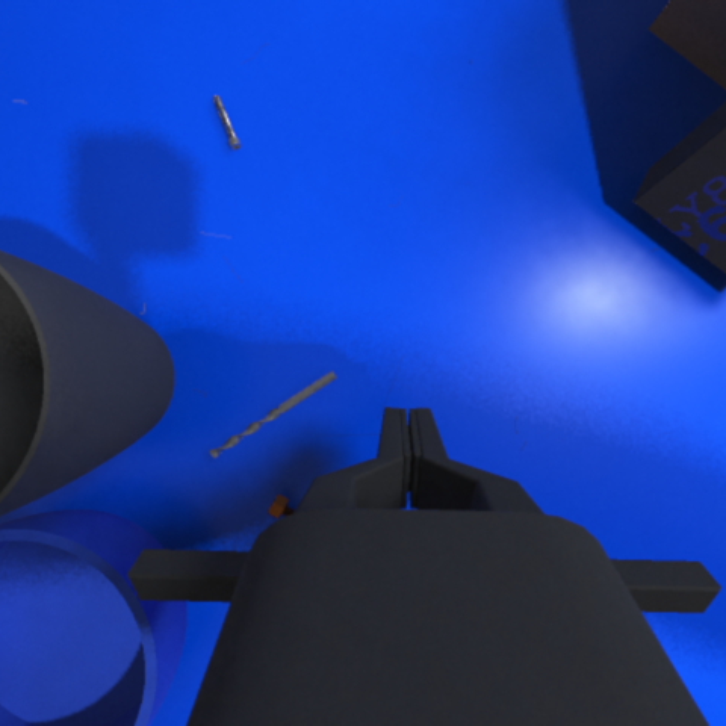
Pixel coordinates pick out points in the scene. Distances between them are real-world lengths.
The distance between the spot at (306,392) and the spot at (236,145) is 0.108 m.
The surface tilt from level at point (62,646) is 0 degrees.
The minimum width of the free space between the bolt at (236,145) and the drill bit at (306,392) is 0.101 m.
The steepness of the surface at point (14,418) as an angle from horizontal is 77 degrees.
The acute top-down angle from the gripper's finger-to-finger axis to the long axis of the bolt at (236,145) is 67 degrees.
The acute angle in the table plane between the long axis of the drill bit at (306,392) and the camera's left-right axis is 33 degrees.
